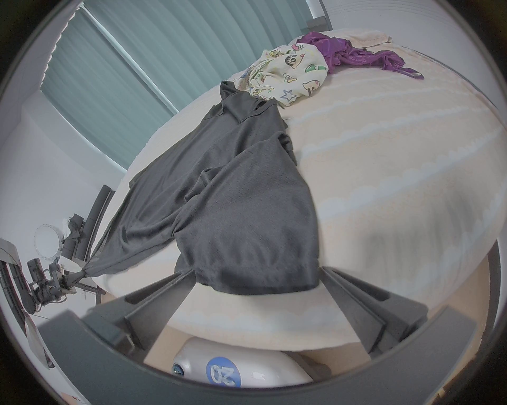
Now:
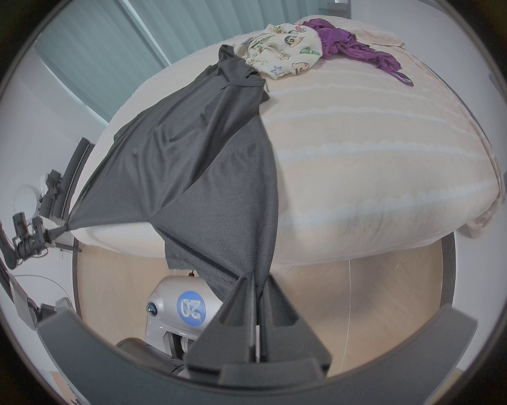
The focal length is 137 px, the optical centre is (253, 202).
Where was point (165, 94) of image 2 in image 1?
[174, 142]
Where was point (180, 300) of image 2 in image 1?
[210, 366]
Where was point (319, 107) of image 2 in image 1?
[354, 127]
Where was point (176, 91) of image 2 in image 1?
[184, 138]
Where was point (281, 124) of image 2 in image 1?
[315, 158]
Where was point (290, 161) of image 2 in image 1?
[347, 212]
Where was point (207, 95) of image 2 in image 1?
[215, 137]
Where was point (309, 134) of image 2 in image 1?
[357, 165]
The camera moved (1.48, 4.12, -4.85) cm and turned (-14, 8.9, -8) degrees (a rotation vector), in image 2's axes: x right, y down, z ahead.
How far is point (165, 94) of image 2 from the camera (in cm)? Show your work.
In image 1: (174, 142)
Lens distortion: too large to triangulate
Estimated depth: about 37.1 cm
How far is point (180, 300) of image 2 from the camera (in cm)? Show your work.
In image 1: (210, 366)
Lens distortion: too large to triangulate
Estimated depth: about 30.3 cm
